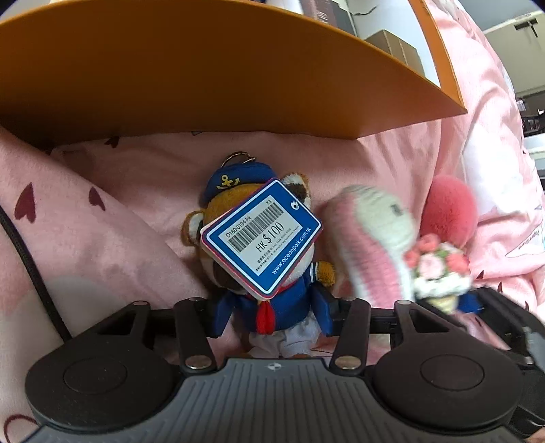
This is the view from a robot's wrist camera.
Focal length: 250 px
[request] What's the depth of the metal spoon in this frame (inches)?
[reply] I can't answer that: there isn't a metal spoon in the photo.
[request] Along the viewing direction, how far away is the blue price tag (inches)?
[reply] around 4.5 inches
